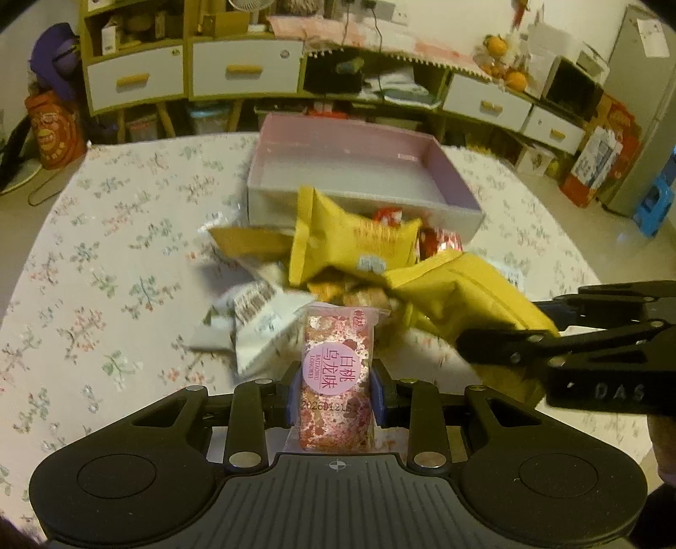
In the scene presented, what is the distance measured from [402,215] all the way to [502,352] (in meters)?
0.20

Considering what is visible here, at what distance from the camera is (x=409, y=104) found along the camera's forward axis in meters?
1.00

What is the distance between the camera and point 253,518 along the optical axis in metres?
0.04

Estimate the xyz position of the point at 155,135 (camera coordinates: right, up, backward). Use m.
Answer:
(-0.696, 0.591, -0.938)

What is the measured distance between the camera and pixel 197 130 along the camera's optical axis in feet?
3.19

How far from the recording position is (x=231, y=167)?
0.37m

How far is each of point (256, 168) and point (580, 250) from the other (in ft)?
4.42

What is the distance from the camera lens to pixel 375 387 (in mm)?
121

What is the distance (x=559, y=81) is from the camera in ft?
3.04

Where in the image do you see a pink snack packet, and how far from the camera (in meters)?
(336, 372), 0.137 meters

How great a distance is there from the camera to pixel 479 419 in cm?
7.4

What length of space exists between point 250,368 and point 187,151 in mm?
354

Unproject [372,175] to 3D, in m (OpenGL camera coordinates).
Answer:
(0.044, 0.155, -0.401)

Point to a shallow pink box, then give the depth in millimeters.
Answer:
[363,169], 410 millimeters

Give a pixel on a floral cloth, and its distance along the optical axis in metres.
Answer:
[106, 262], 0.250 metres

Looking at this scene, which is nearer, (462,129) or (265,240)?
(265,240)

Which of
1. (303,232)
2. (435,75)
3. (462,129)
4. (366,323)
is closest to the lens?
(366,323)

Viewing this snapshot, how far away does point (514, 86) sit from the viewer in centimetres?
104.5

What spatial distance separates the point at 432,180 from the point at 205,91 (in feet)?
2.88

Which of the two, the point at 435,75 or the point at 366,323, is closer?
the point at 366,323
